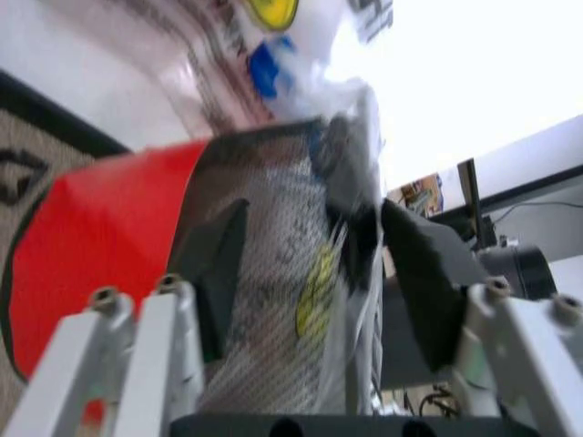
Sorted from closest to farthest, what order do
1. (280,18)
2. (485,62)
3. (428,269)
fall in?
1. (428,269)
2. (280,18)
3. (485,62)

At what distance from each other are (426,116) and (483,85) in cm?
8.2

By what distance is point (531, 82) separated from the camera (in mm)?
453

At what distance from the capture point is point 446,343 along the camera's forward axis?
8.7 centimetres

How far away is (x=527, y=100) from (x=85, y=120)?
0.69 m

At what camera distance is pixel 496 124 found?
0.53 metres

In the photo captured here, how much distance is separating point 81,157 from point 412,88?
0.51 metres

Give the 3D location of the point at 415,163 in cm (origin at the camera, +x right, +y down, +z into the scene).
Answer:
(25.3, -8.6, 59.3)

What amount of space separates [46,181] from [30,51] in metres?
0.14

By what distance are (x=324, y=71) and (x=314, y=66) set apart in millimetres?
11

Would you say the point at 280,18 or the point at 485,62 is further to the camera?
the point at 485,62

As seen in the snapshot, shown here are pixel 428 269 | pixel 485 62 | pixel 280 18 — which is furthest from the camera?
pixel 485 62

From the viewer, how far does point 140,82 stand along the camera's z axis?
0.37m

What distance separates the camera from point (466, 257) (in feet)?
0.30

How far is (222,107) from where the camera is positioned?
36.0cm

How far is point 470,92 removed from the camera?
17.86 inches

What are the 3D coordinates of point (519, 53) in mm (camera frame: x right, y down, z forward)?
(317, -173, 406)

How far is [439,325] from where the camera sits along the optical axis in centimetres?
8.7

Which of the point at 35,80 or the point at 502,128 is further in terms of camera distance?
the point at 502,128

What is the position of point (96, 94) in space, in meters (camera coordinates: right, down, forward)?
(-0.250, -0.122, 0.379)

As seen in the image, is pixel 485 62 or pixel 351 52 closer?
pixel 351 52

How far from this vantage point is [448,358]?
9.0 cm

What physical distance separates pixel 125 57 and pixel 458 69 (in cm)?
43.6
